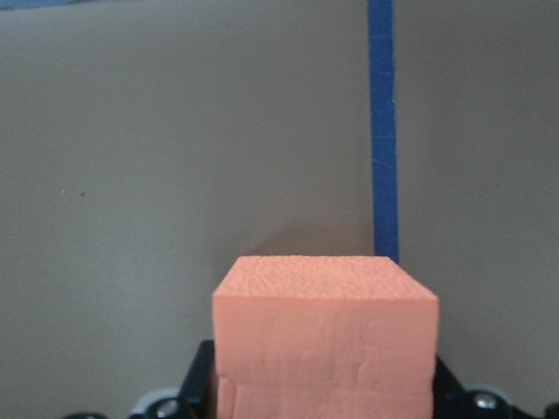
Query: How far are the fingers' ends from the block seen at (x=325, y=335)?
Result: That's about 5.9 centimetres.
